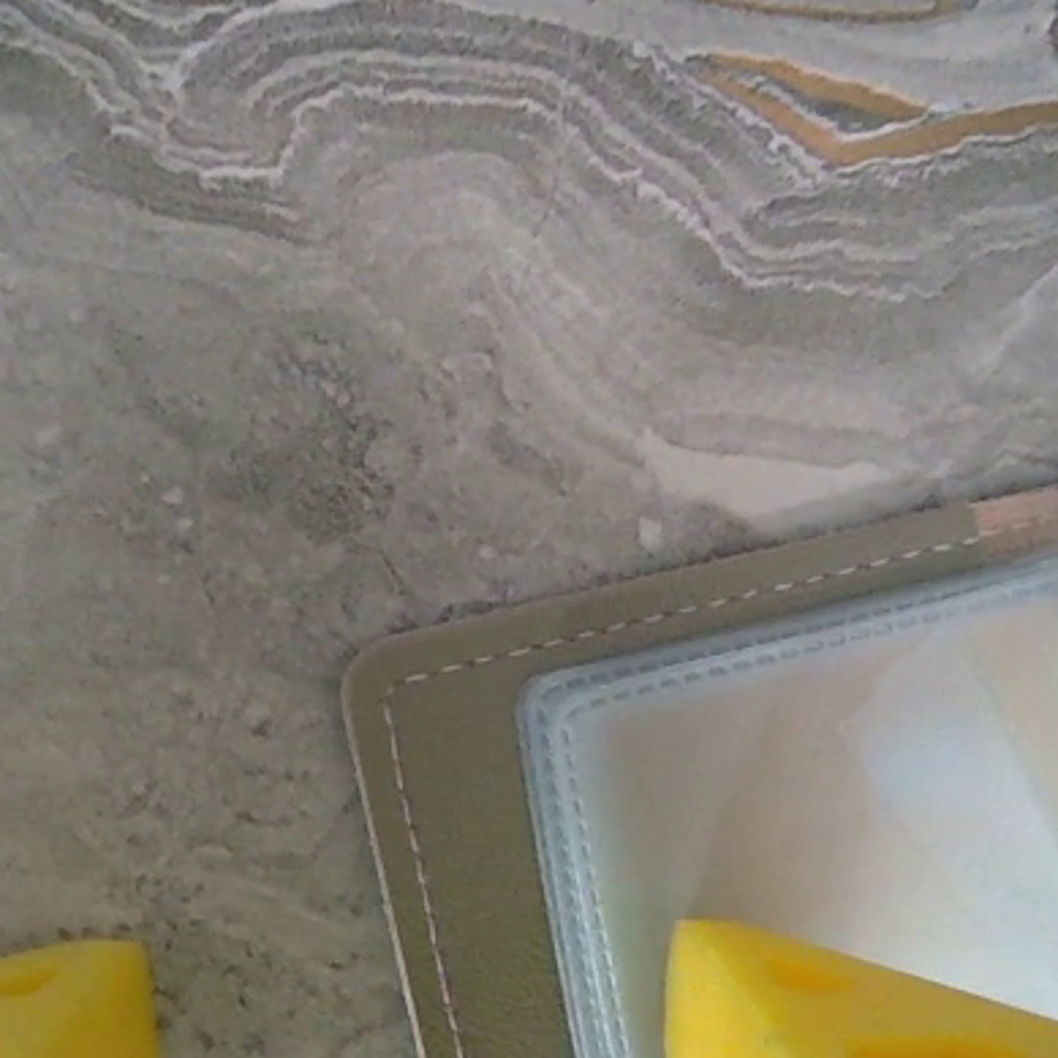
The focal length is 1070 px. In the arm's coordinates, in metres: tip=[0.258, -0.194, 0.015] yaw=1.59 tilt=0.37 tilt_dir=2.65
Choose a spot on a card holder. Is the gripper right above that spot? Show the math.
Card holder: pixel (931, 743)
Where the gripper would land: (393, 964)
Offset right in the image ≈ 0.052 m
Offset up in the image ≈ 0.018 m
Image right, in the arm's axes = (cos(yaw), sin(yaw)) = (cos(1.59), sin(1.59)) = (-0.019, 1.000)
Image up, in the arm's axes = (-sin(yaw), cos(yaw)) = (-1.000, -0.019)
Move = offset right × image right + offset up × image up = 0.052 × (-0.019, 1.000) + 0.018 × (-1.000, -0.019) = (-0.019, 0.052) m
New position = tip + move = (0.258, -0.194) + (-0.019, 0.052) = (0.239, -0.142) m
Length of the move = √((-0.019)² + 0.052²) = 0.055 m
Lined up (within 0.02 m)? 0.055 ≥ 0.02, so no
